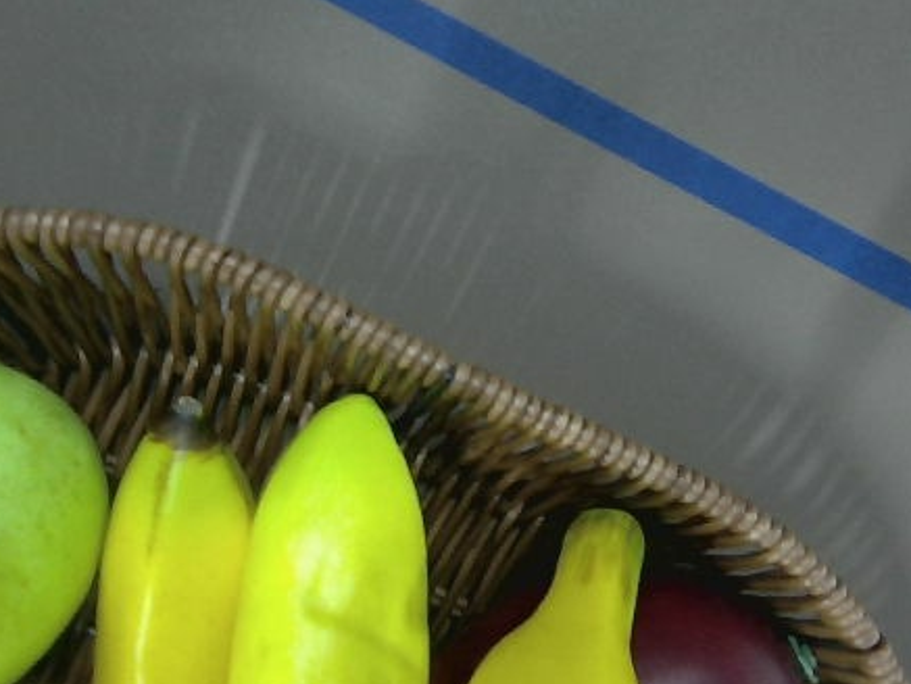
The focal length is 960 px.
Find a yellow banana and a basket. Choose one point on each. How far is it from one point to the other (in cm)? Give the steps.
Yellow banana: pixel (178, 528), depth ≈ 18.6 cm
Basket: pixel (132, 315), depth ≈ 21.1 cm
Gap across the image ≈ 4.3 cm
Depth gap = 21.1 - 18.6 = 2.5 cm
Distance = √(gap across the image² + depth gap²) = √(4.3² + 2.5²) = 5.0 cm
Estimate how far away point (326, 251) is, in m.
0.228
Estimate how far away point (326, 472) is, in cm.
18.2
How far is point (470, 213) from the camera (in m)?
0.226
